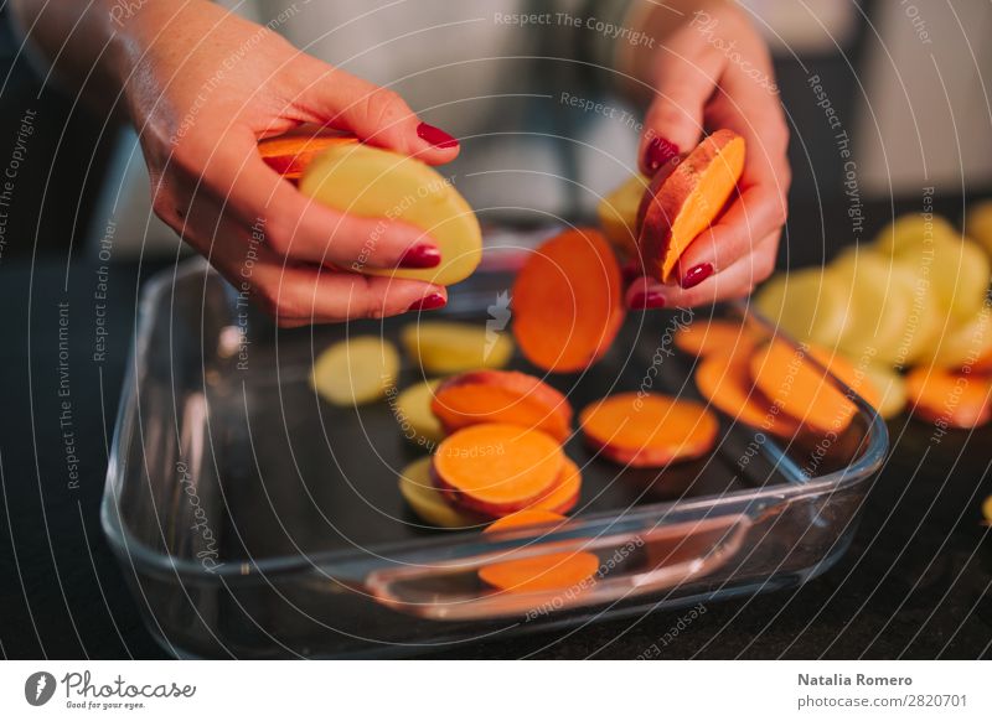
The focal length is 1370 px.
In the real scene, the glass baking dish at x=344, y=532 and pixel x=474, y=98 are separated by 13.0 inches, point to point.
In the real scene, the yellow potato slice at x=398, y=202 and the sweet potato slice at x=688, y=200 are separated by 4.2 inches, point to point.
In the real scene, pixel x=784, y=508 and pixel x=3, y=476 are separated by 13.9 inches, point to point.
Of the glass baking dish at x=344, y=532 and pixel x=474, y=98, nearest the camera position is the glass baking dish at x=344, y=532.
